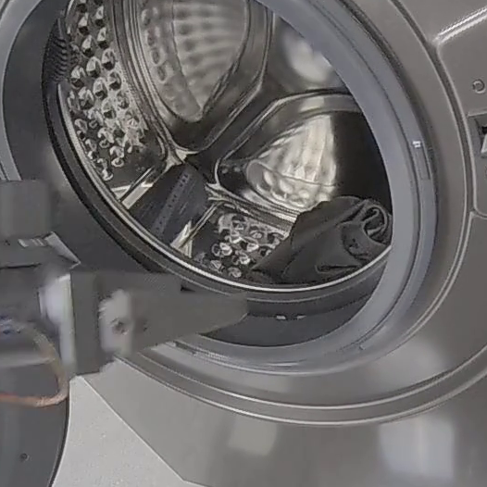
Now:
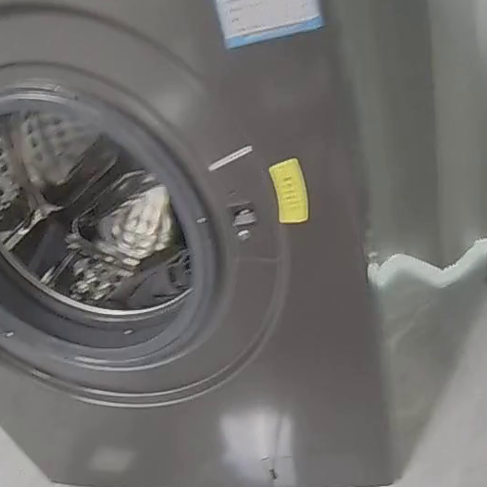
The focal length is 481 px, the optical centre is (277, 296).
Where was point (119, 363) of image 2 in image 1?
[274, 365]
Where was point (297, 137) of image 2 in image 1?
out of view
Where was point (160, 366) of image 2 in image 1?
[329, 374]
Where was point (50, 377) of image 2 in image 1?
[178, 373]
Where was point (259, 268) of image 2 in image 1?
out of view
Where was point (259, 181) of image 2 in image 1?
out of view
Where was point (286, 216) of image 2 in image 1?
out of view
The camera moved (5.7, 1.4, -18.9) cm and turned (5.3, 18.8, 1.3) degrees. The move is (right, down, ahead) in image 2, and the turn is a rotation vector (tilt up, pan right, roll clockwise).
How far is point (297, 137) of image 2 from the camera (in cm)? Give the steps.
Same point in image 1: out of view, so can't triangulate
Depth: about 36.1 cm
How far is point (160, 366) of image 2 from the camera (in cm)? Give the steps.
Same point in image 1: (329, 374)
Lens distortion: small
With the camera's turn undone = (329, 374) rotated by (-5.3, -18.8, -1.3) degrees = (171, 423)
Disparity in y = 423 - 366 = 57 px
Pixels from centre = 423 - 296 = 127 px
Depth = (focal length * move down - pixels from centre * move ahead) / disparity = (481 * 1.4 - 127 * (-18.9)) / 57 = (673.4 - (-2400.3)) / 57 = 3073.7 / 57 = 53.9 cm
